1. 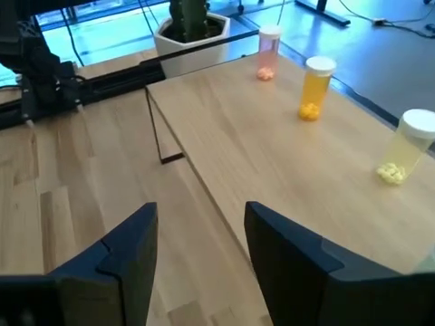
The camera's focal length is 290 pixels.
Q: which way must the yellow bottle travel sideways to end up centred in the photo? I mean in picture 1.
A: left
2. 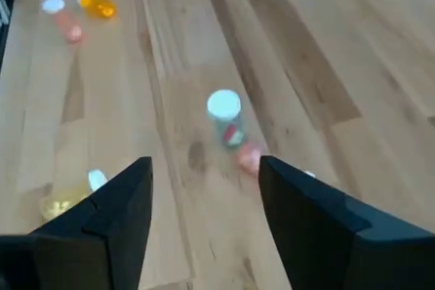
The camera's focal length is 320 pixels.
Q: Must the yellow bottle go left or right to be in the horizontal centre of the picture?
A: right
